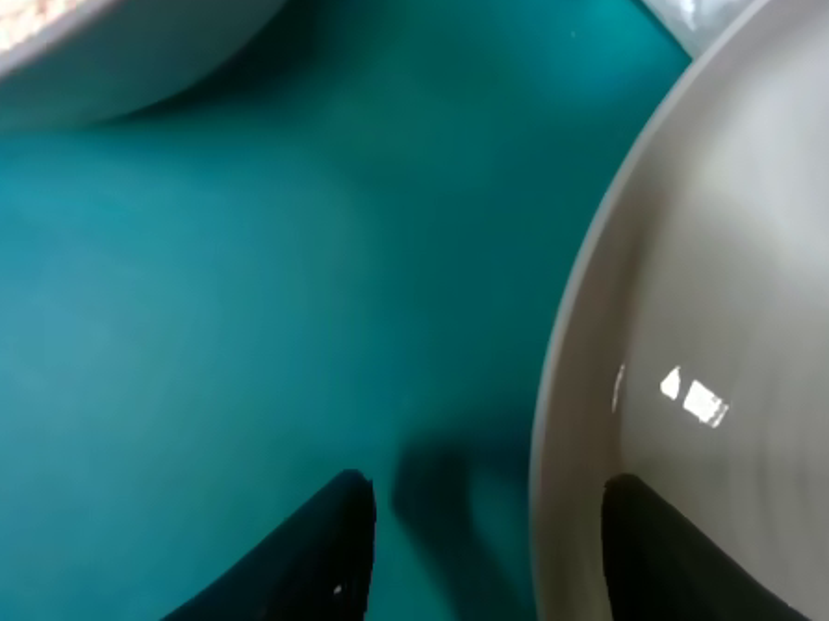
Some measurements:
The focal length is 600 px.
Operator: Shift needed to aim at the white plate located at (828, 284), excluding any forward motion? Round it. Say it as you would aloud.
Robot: right by six centimetres, up by three centimetres
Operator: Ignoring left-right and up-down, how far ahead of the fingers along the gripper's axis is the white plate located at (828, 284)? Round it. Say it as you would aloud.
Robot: two centimetres
